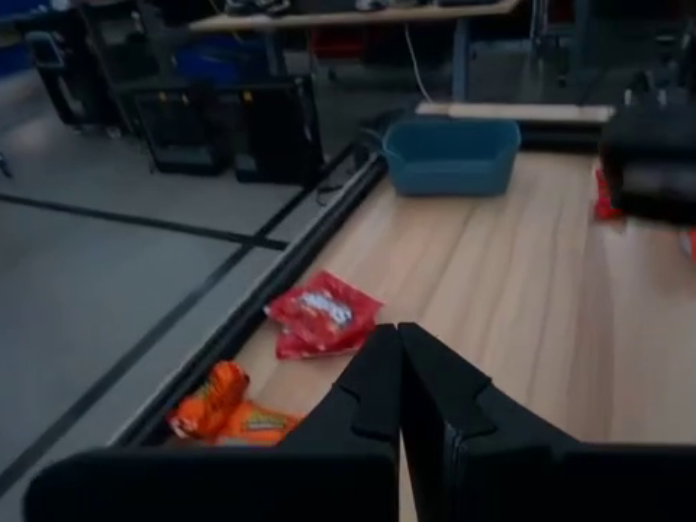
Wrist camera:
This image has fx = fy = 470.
Which of pixel <31, 396> and pixel <545, 186> is at the greater distance from the camera?
Pixel <31, 396> is the more distant one.

Give me the depth of pixel <398, 64>. Report lengths in m.
The depth is 2.80 m.

Please determine whether pixel <564, 247> is closer to the camera than pixel <97, 38>. Write 1 for yes and 0 for no.
1

